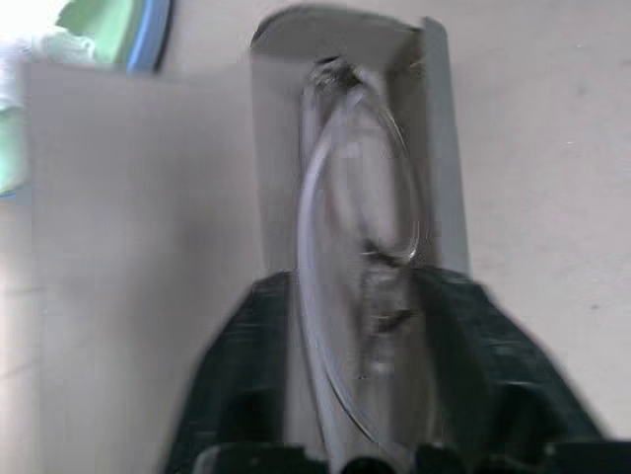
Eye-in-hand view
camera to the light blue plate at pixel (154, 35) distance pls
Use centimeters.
16.4 cm

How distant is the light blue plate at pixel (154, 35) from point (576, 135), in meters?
0.165 m

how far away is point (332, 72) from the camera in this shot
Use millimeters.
144 mm

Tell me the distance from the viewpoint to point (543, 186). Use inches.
4.6 in

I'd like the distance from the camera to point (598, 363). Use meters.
0.114 m

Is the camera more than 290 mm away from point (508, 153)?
no

